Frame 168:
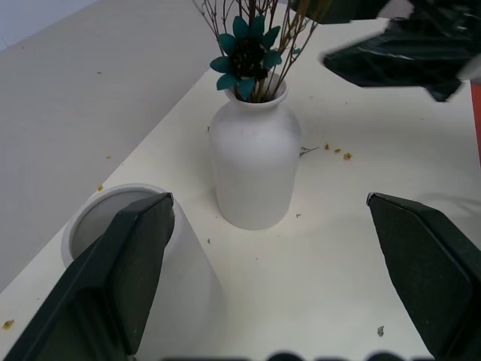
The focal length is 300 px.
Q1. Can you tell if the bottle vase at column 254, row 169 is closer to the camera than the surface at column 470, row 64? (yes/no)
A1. No.

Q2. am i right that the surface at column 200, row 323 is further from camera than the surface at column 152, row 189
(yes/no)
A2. Yes.

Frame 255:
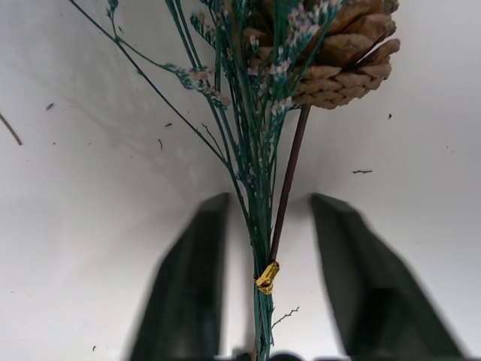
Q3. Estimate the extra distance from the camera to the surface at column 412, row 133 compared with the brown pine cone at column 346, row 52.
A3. That's about 0.9in.

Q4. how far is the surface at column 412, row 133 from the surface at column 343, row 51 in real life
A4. Straight line: 1.6in.

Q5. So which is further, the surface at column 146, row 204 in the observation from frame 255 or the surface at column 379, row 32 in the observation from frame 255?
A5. The surface at column 146, row 204 in the observation from frame 255 sits farther back.

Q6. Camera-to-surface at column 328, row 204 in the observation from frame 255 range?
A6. It's roughly 3.8in from the lens.

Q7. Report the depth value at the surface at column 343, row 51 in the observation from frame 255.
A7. I'd estimate 2.9in.

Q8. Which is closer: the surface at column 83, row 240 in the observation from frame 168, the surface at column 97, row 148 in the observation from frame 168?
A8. The surface at column 83, row 240 in the observation from frame 168 is the nearer one.

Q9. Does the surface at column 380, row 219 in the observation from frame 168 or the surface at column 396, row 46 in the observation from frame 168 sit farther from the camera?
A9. The surface at column 396, row 46 in the observation from frame 168, it's more distant.

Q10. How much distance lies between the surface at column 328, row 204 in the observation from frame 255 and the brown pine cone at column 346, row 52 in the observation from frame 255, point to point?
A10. Roughly 1.8in.

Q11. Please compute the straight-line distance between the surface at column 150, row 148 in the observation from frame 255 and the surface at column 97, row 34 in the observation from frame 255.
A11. The distance is about 1.5in.

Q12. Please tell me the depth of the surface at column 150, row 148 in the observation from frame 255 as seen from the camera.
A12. It's 3.9in away.

